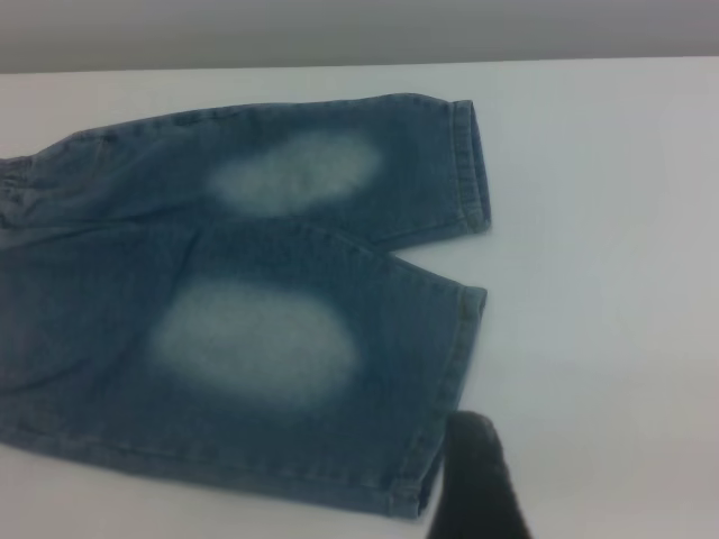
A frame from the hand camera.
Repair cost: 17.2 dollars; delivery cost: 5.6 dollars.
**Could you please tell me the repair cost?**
The repair cost is 17.2 dollars.

**Does the point at (x=243, y=252) sit beyond the 40 cm mark from the camera?**
yes

**Estimate the distance between the camera and the point at (x=211, y=417). Report lengths in cm. A rough figure will do. Number only.**
48

**How much farther from the viewer is the point at (x=161, y=192) than the point at (x=383, y=309), in cm? A rough figure will do. Number only.**
12

**Say whether the point at (x=49, y=209) sits closer to the lens than the leg near (x=258, y=349) does.**
no

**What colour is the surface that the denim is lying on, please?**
The surface is white.

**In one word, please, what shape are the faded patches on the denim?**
Oval

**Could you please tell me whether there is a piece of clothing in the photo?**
Yes, there is a piece of denim clothing in the photo.

